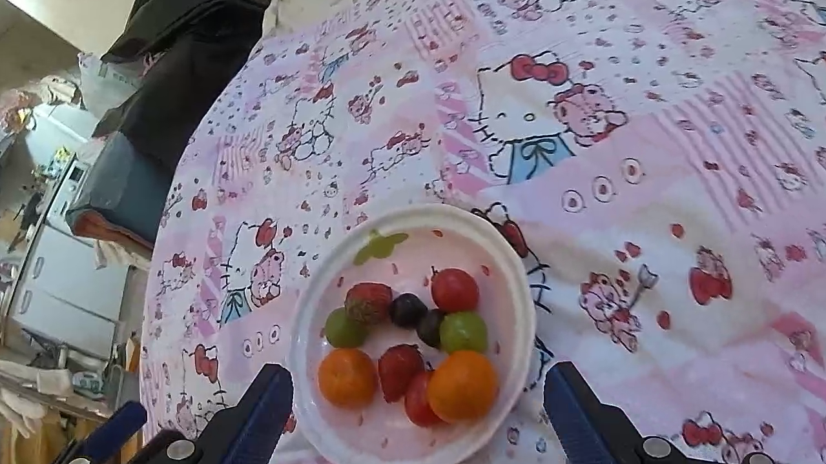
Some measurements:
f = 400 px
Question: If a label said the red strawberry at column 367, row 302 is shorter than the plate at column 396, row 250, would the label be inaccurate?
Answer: no

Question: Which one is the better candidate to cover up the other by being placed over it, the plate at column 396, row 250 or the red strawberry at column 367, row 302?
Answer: the plate

